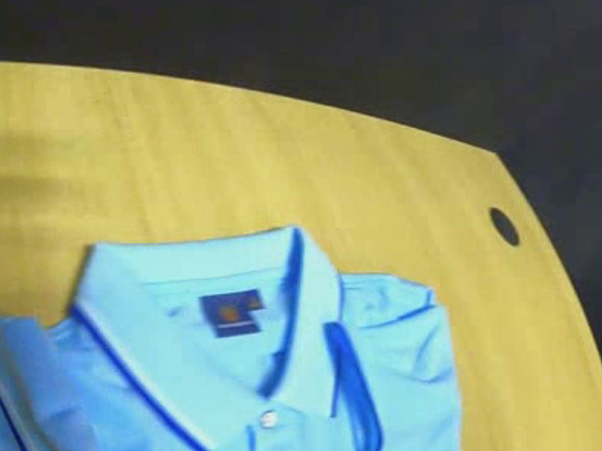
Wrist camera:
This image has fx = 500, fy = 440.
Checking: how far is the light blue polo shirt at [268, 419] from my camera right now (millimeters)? Close to 238 mm.
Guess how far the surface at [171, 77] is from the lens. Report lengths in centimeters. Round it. About 40 cm.
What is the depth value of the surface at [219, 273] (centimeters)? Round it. Roughly 28 cm.
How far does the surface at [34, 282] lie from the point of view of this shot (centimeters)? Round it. I'd estimate 22 cm.
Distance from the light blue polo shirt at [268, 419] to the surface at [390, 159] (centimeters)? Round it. I get 35 cm.
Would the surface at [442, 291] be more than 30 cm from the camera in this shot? yes
